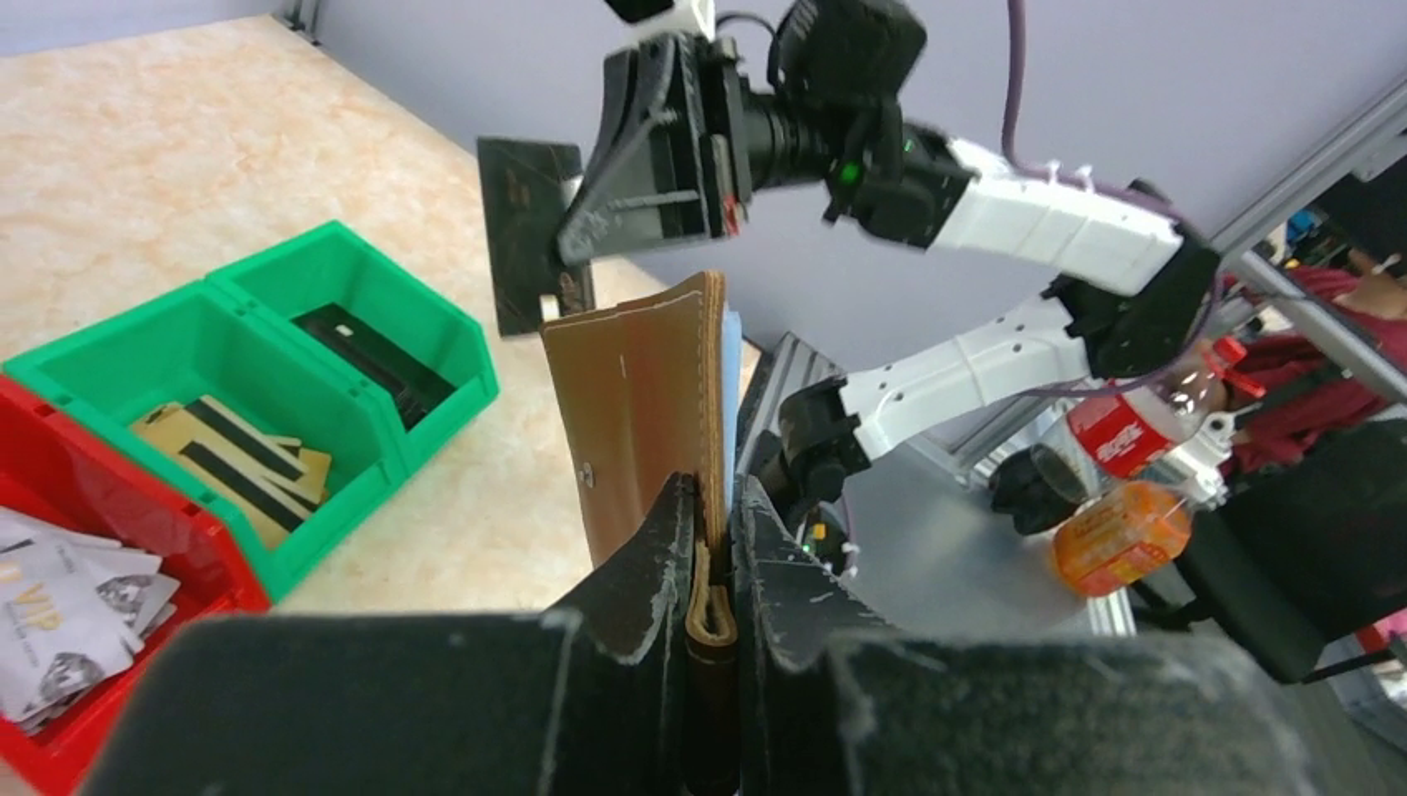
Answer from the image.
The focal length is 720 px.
Need the green bin at <183, 349>'s length.
A) 18.2 cm B) 10.3 cm C) 32.2 cm D) 56.9 cm

A

Which is nearer in depth, the green bin at <183, 349> or the red bin at <70, 481>?
A) the red bin B) the green bin

A

